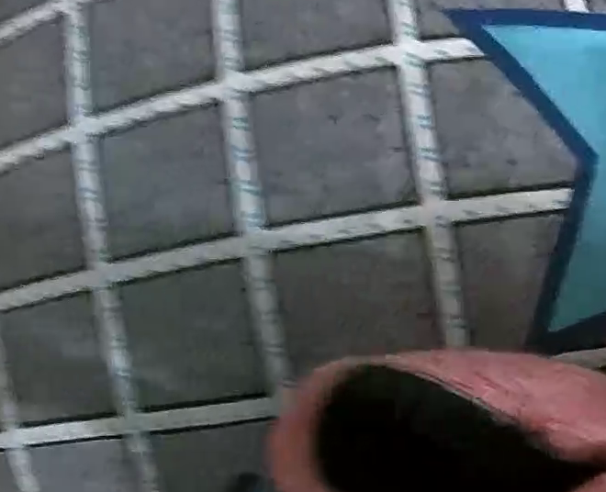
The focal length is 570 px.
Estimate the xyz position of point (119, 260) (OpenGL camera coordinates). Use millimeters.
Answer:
(-38, -2, -111)

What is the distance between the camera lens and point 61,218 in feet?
0.373

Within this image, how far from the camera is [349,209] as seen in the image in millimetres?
103

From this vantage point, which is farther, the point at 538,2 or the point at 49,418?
the point at 49,418

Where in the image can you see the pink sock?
[474, 474]

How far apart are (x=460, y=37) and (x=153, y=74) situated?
0.196 feet

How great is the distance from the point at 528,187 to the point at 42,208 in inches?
3.91

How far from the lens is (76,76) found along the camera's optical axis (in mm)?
112

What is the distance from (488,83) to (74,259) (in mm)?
89

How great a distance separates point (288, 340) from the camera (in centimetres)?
10.5

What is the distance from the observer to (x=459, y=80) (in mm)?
98

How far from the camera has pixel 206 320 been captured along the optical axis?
10.8 cm

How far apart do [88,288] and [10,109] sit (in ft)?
0.154

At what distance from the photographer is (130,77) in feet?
0.361

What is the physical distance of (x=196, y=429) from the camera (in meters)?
0.109

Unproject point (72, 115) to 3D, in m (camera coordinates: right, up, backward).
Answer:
(-0.050, 0.029, -0.113)
